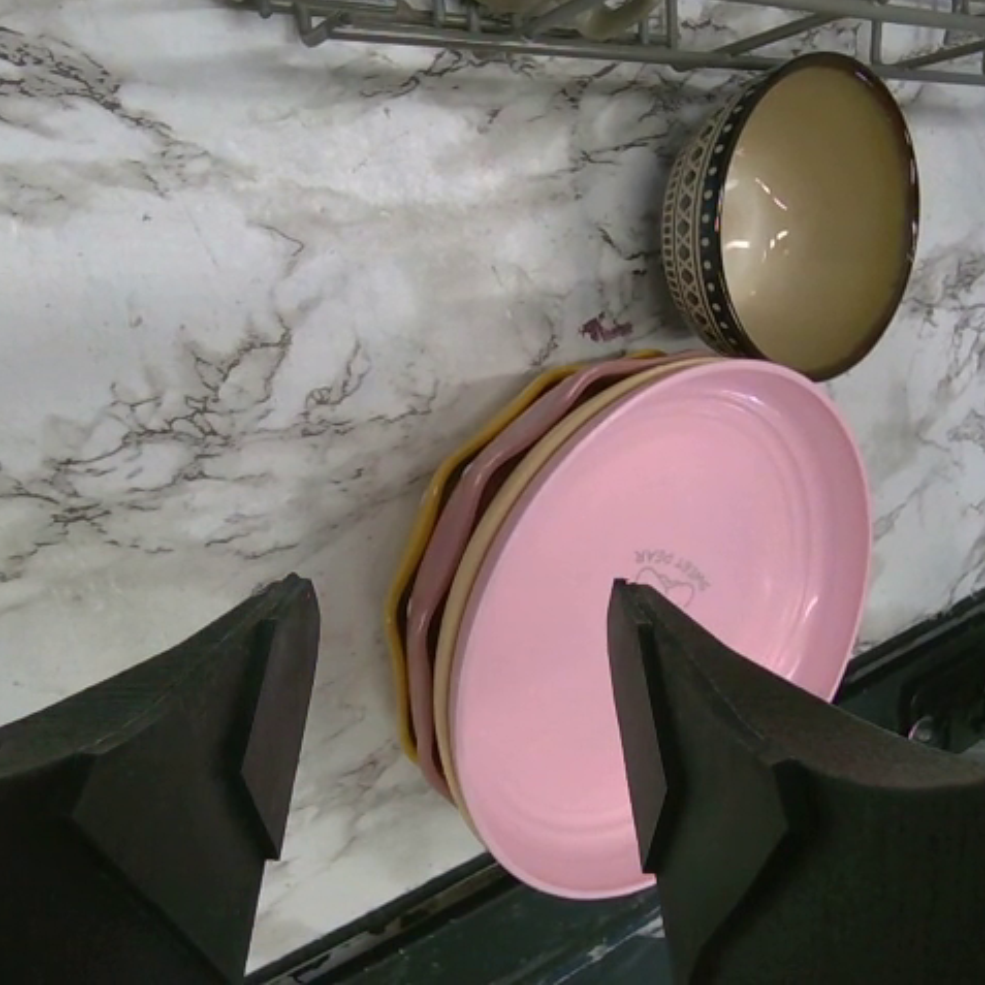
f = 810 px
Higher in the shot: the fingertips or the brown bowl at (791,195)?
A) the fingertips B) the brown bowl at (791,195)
B)

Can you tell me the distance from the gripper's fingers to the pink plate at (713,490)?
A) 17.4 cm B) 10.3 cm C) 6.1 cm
A)

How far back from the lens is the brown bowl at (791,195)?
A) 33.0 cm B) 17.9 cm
A)

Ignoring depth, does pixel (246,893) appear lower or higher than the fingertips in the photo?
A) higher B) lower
B)

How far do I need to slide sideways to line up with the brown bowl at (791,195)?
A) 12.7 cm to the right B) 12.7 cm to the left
A)

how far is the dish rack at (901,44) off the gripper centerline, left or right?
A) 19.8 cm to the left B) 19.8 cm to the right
B)

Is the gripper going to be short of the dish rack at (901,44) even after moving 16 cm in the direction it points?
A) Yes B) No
A)

